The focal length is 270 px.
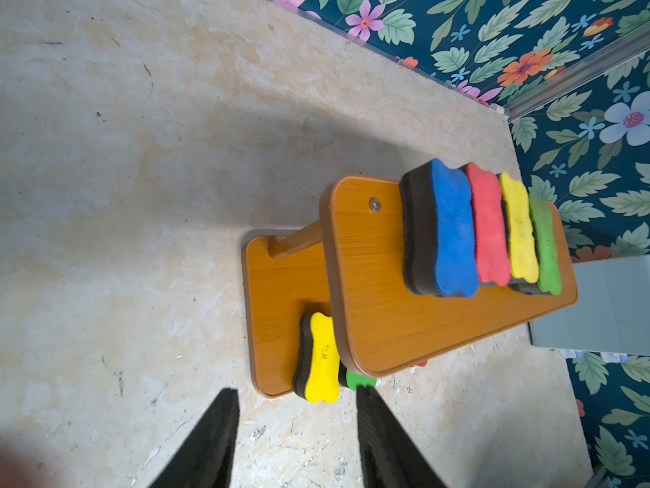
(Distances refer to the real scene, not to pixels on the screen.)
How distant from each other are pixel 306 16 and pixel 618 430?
0.907m

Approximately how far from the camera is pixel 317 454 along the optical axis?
0.851ft

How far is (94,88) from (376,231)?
0.838 ft

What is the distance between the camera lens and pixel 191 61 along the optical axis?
0.265 meters

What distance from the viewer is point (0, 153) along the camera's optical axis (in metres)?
0.171

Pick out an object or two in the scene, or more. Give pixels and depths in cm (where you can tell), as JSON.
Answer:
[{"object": "green eraser", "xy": [360, 377]}, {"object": "yellow eraser", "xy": [322, 358], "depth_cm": 24.6}]

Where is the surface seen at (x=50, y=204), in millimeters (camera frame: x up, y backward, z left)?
(27, -181, 199)

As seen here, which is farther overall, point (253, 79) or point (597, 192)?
point (597, 192)

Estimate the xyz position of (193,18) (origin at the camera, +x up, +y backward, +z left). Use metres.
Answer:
(0.222, -0.276, 0.139)

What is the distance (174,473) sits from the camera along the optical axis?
0.188 ft

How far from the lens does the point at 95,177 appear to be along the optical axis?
20.0 centimetres

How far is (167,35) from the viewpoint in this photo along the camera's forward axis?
0.840 ft

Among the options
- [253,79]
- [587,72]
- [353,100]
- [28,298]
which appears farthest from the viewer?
[587,72]

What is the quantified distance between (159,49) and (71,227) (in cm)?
17.7

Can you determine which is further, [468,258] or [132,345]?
[132,345]

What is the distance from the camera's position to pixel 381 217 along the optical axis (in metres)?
0.155

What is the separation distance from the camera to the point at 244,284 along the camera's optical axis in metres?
0.249

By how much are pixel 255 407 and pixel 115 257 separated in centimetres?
16.5
